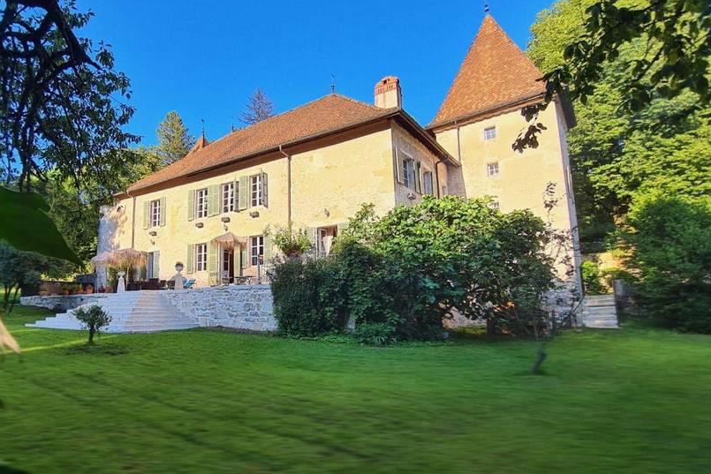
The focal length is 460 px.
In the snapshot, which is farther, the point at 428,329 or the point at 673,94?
the point at 428,329

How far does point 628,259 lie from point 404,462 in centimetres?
1647

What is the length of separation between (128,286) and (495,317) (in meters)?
16.1

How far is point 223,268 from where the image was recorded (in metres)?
19.5

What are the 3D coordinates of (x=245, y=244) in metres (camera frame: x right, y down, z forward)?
(-4.61, 0.30, 18.94)

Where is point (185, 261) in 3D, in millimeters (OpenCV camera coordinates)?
(-7676, 1127, 20464)

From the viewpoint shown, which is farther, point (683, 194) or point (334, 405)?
point (683, 194)

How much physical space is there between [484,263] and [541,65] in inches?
790

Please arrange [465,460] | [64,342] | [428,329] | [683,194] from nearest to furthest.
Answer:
[465,460] → [64,342] → [428,329] → [683,194]

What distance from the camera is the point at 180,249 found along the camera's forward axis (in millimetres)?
20892

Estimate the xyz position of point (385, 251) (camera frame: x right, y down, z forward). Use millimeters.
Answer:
(813, 395, 12541)

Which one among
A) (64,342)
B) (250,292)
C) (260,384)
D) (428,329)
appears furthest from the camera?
(250,292)

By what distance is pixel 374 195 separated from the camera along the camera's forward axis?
641 inches

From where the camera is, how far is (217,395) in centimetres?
480

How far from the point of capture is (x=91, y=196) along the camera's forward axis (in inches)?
351

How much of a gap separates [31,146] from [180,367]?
3604 mm

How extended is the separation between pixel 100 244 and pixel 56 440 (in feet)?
79.6

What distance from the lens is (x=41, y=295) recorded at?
21805 mm

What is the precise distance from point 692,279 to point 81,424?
15.5 meters

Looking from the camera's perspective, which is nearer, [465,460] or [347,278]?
[465,460]

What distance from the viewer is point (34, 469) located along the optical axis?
2.53 m

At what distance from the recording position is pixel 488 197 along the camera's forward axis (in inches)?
512

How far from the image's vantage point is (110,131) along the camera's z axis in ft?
27.5
